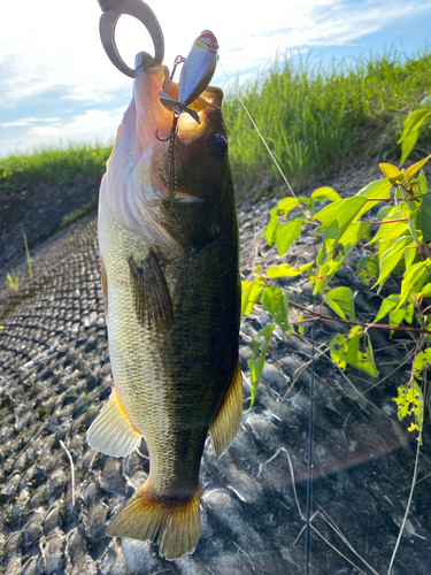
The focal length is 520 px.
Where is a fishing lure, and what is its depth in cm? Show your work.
Pixel: (189, 92)
Endpoints: (172, 207), (209, 30)
Span in the image = sqrt((209 - 172)^2 + (207 - 30)^2) = 181 px
True span ≈ 12.6 cm
Depth = focal length * true span / span in the image = 520 * 12.6 / 181 = 36.2 cm
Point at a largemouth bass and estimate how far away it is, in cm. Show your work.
Pixel: (170, 305)
Endpoints: (167, 70), (167, 557)
Span in the image = 557 - 70 = 487 px
True span ≈ 42.7 cm
Depth = focal length * true span / span in the image = 520 * 42.7 / 487 = 45.6 cm
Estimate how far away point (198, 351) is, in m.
0.452
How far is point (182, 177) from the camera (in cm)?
44.7
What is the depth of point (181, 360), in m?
0.454
